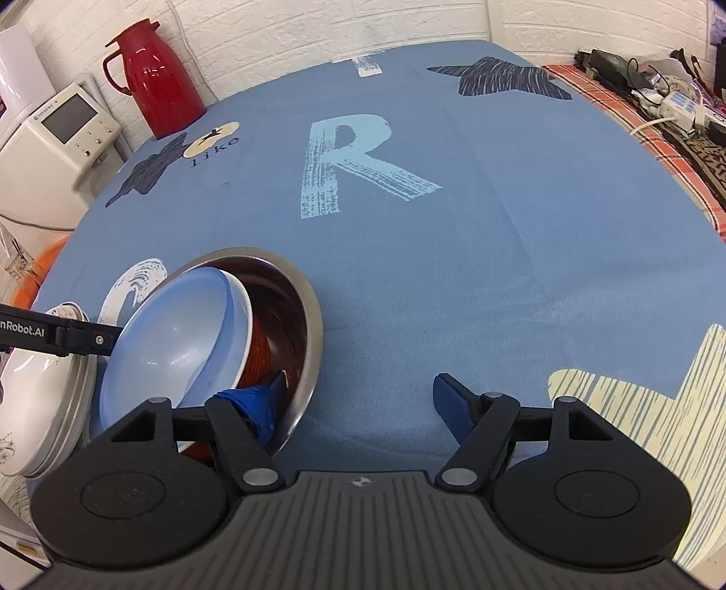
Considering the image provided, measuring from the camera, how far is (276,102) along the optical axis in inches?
20.08

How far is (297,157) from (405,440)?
12.08 inches

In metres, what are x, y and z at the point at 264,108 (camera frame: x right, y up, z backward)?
(-0.168, 0.321, -0.500)

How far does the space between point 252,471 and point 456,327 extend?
146 mm

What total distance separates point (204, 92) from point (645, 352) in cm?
91.0

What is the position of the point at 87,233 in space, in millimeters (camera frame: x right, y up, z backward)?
(-467, 107, -427)

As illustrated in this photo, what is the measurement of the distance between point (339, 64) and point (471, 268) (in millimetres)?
620

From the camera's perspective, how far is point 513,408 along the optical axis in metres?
0.085

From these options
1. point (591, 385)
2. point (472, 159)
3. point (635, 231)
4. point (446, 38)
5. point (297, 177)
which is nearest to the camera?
point (591, 385)

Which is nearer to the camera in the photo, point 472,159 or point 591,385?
point 591,385

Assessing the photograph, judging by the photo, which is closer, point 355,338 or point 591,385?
point 591,385

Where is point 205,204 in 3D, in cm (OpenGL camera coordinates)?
(-17.3, 10.1, -33.6)

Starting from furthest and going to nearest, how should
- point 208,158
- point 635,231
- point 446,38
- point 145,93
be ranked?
point 446,38, point 145,93, point 208,158, point 635,231

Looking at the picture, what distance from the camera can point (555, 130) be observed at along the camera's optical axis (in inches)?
10.93

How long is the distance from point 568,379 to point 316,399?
0.441 feet

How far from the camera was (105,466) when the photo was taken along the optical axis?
0.046m

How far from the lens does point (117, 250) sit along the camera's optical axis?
1.131 feet

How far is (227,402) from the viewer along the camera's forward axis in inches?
3.37

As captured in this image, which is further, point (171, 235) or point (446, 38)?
point (446, 38)

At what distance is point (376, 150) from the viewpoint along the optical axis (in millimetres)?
313

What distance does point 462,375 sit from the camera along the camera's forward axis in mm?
165

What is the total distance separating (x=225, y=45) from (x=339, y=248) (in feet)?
2.261

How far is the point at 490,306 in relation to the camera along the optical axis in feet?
0.604
